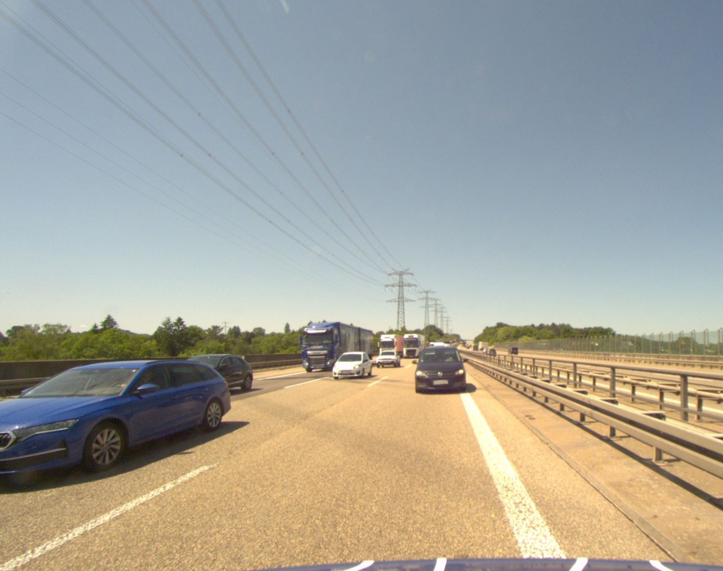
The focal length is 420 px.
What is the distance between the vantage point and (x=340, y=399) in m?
14.1

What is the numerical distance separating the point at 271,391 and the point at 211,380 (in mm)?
9465

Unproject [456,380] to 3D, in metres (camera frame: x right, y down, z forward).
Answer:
(3.19, 3.12, 13.16)

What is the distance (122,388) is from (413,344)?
2362 inches

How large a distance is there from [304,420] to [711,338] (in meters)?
39.3

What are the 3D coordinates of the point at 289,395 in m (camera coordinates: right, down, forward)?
(-2.57, 4.18, 16.00)

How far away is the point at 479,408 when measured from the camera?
10373 mm

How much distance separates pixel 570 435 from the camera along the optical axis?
6294 mm

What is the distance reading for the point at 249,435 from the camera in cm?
864

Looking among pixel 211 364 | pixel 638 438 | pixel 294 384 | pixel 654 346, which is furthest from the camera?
pixel 654 346

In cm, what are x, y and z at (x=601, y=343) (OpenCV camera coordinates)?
(3656, 837, 5707)

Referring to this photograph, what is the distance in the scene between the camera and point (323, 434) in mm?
8341

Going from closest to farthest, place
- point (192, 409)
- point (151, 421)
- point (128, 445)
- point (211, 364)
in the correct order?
point (128, 445) → point (151, 421) → point (192, 409) → point (211, 364)

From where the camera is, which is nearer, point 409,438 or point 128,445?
point 128,445

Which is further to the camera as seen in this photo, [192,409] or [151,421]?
[192,409]

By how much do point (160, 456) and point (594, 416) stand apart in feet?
22.9

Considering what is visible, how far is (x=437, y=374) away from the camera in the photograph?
13.2 metres

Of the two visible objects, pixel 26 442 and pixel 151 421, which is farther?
pixel 151 421

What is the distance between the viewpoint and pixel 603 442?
570cm

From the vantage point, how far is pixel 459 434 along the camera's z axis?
24.0 ft

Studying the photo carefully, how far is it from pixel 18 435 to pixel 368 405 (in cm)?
809

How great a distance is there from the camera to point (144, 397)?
6.82 meters

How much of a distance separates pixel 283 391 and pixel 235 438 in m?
9.57
